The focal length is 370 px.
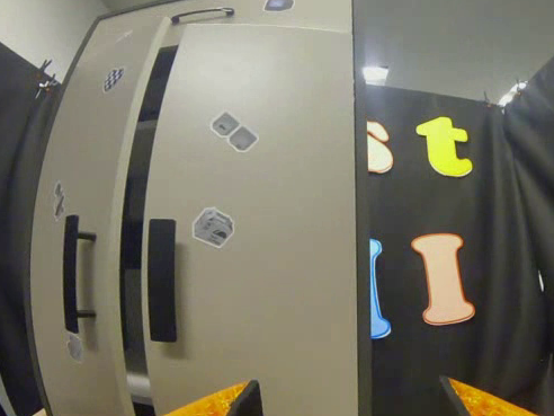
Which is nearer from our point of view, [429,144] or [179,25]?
[179,25]

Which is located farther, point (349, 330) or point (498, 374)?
point (498, 374)

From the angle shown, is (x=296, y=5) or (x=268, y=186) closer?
(x=268, y=186)

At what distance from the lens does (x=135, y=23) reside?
1.817ft

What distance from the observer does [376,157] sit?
1.131 meters

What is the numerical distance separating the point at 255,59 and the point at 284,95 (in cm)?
8.0

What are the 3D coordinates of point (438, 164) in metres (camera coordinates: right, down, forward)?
(0.535, -0.176, 1.115)

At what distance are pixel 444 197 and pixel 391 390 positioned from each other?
0.697m

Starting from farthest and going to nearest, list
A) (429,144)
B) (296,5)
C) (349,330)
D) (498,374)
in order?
(429,144)
(498,374)
(296,5)
(349,330)

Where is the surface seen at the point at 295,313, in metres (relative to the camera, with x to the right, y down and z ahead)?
(0.018, 0.132, 0.383)

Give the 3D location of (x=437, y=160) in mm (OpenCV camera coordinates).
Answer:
(534, -190, 1121)

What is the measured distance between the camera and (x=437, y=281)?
950mm

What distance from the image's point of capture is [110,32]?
1.814 ft

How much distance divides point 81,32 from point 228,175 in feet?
8.951

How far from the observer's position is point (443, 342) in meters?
0.881

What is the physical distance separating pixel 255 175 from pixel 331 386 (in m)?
0.290

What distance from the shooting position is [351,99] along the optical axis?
443mm

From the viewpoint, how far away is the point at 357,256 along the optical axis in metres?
0.399

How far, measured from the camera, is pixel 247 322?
1.246 feet

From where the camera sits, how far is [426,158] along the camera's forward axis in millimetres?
1125

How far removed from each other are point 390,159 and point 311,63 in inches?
29.42

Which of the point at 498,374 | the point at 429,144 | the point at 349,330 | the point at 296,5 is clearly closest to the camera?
the point at 349,330

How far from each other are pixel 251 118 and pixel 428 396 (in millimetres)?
945
